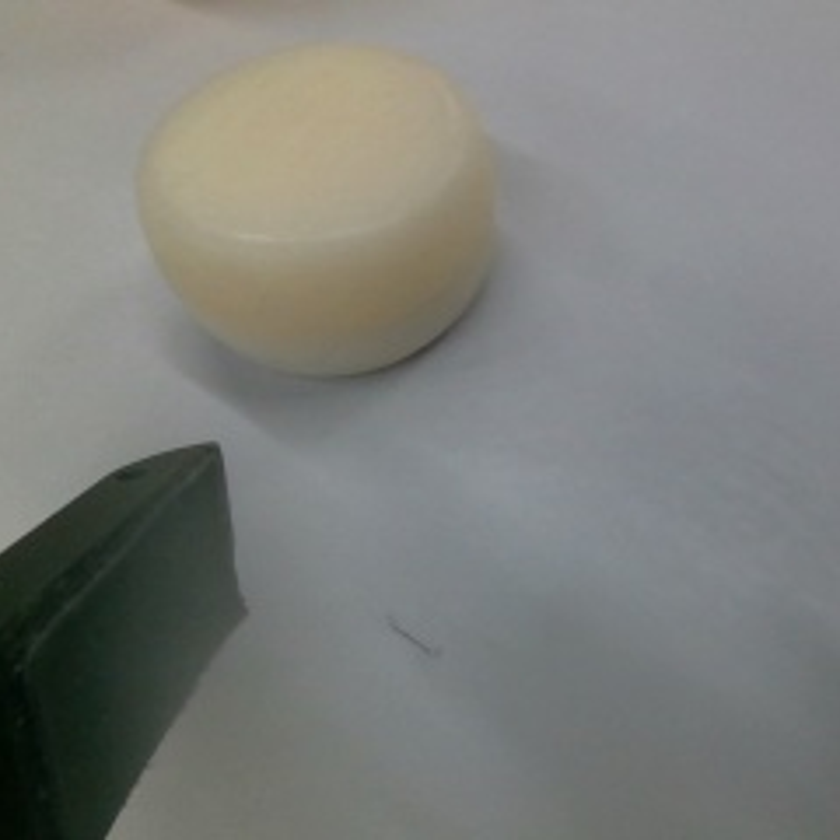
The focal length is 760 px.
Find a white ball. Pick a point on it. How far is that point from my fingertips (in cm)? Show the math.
Where the fingertips would meet: pixel (591, 463), depth ≈ 11.2 cm
White ball: pixel (316, 176), depth ≈ 13.6 cm
Forward = object depth − fingertip depth = 13.6 − 11.2 = 2.4 cm
Right of the fingertips ≈ -4.7 cm
Down from the fingertips ≈ -5.0 cm
Total distance = √(forward² + right² + down²) = √(2.4² + (-4.7)² + (-5.0)²) = 7.3 cm
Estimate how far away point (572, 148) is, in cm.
19.0
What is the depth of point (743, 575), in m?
0.13
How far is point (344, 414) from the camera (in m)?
0.15
